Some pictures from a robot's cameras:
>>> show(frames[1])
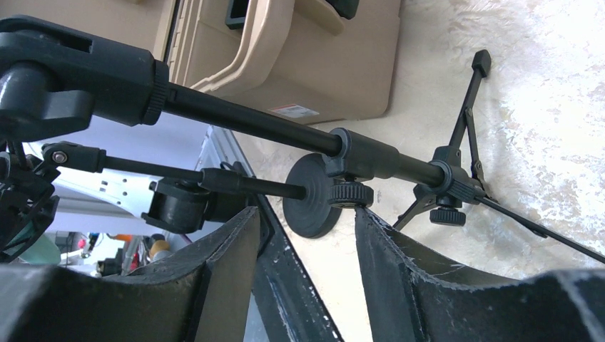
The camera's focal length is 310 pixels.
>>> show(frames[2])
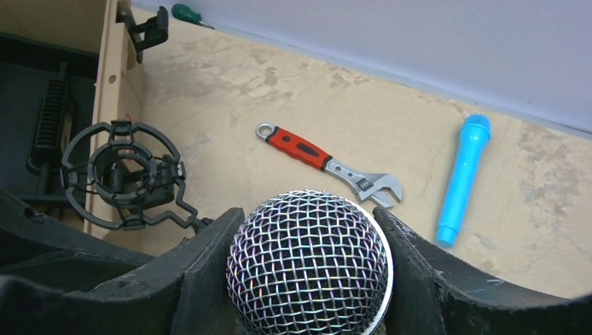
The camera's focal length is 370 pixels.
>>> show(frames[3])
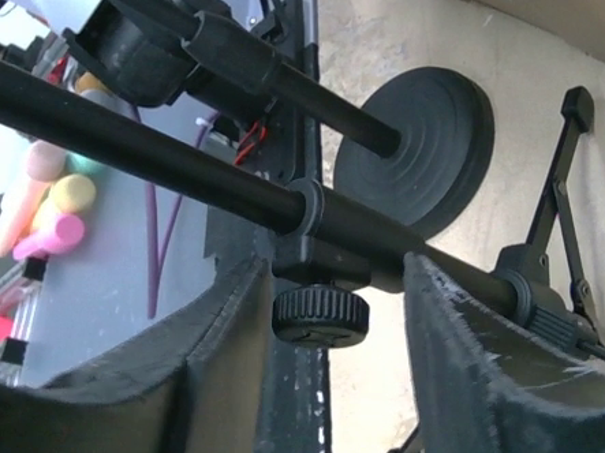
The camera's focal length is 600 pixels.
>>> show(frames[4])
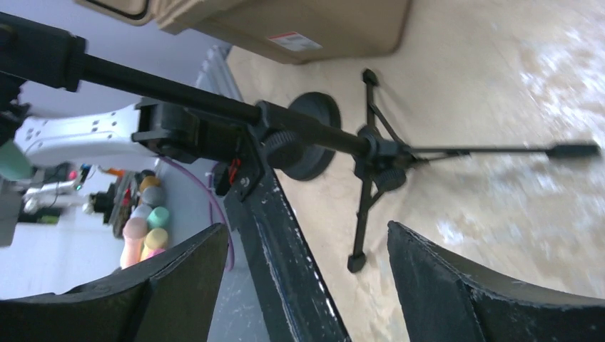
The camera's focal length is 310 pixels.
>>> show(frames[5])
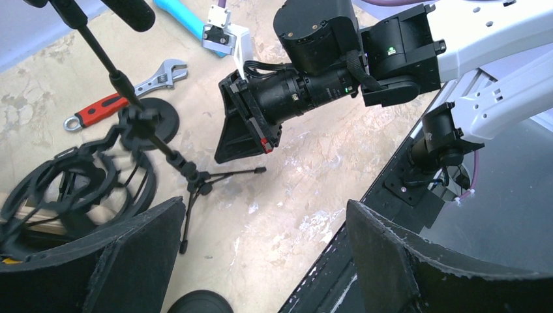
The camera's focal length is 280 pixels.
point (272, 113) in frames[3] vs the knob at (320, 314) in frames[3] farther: point (272, 113) in frames[3]
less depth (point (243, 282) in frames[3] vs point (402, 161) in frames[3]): point (243, 282) in frames[3]
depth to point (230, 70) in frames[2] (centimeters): 70
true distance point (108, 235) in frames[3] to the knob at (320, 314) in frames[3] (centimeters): 58
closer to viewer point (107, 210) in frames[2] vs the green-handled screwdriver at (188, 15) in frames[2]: point (107, 210) in frames[2]
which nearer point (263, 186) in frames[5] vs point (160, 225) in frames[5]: point (160, 225) in frames[5]
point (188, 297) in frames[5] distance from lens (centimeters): 43
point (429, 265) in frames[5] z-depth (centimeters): 7
